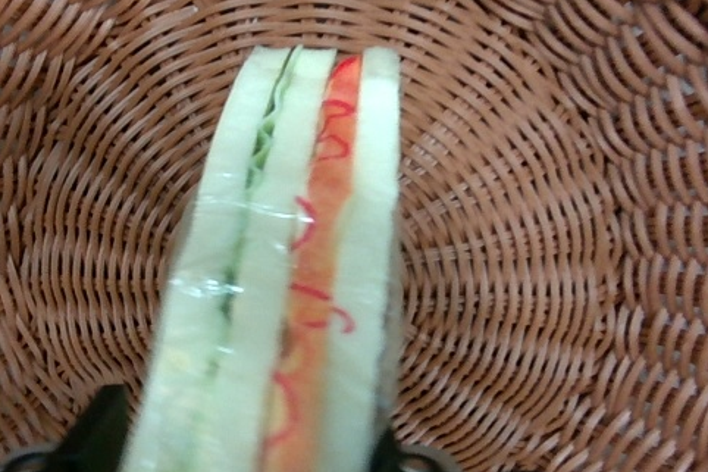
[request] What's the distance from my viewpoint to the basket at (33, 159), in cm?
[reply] 20.8 centimeters
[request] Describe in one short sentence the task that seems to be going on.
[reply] A gripper seems to be picking up a sandwich from a basket or placing it there.
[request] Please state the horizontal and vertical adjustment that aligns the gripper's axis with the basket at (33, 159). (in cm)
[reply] left 8.0 centimeters, then up 6.9 centimeters
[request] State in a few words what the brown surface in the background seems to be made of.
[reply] Woven wicker or similar strands
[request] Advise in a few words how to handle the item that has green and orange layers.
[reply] Grip gently to avoid squashing it.
